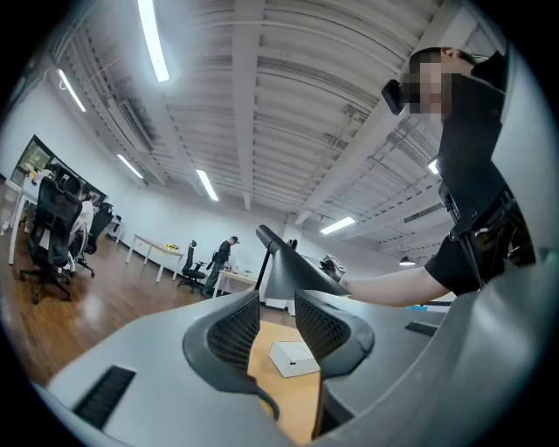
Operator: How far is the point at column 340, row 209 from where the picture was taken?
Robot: Depth: 3.20 metres.
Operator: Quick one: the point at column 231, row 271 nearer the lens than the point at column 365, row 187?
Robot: no
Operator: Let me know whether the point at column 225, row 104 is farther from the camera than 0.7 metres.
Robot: yes
